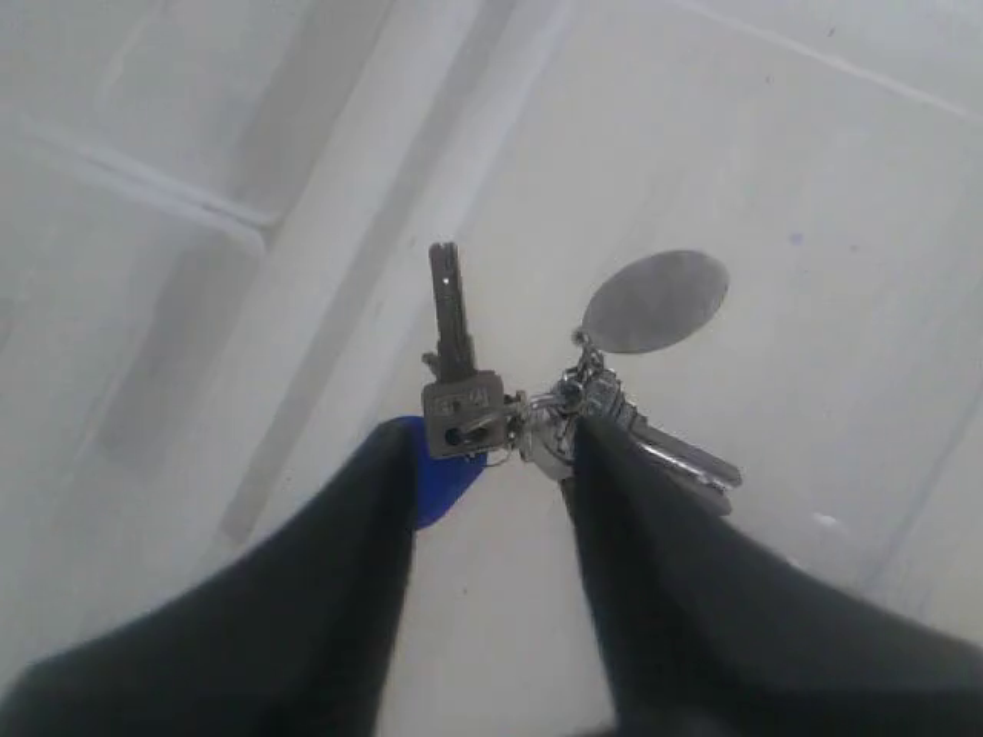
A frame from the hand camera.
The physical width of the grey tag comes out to 3 cm.
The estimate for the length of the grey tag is 6 cm.
